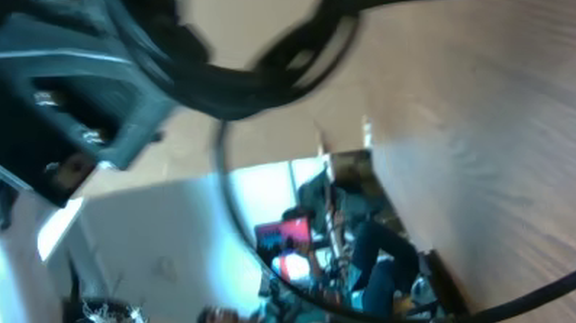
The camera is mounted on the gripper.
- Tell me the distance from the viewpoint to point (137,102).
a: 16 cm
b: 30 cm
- a
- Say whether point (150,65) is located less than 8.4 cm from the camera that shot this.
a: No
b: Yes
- a
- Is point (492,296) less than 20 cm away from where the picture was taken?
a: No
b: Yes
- a
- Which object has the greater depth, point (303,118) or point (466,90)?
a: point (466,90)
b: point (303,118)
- b
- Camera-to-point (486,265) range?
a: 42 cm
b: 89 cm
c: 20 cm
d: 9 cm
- a
